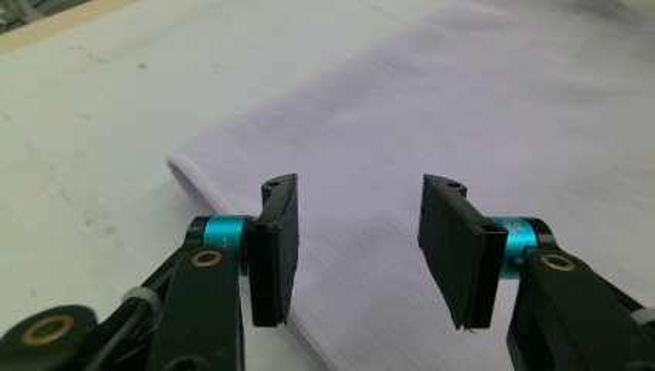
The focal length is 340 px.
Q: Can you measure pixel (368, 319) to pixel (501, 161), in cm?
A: Looks like 12.6 cm.
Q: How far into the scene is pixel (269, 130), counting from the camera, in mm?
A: Close to 218 mm.
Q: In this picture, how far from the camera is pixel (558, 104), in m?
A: It's 0.232 m away.
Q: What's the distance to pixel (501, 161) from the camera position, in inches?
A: Estimated at 8.0 in.
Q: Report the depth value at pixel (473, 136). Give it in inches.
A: 8.4 in or so.
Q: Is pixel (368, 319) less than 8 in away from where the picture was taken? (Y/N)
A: Y
